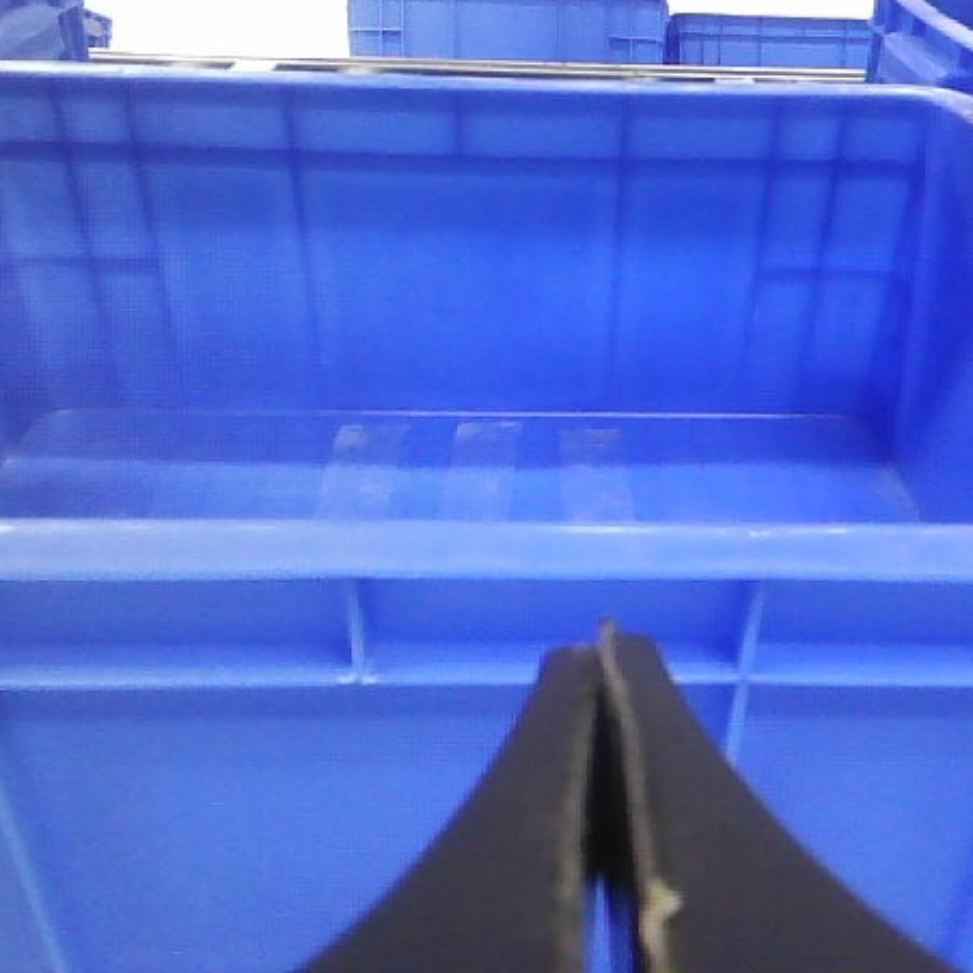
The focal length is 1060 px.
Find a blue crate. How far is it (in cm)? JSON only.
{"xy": [406, 11], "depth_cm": 138.5}
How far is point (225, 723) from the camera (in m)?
0.20
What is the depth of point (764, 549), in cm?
17.7
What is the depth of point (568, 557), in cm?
17.4
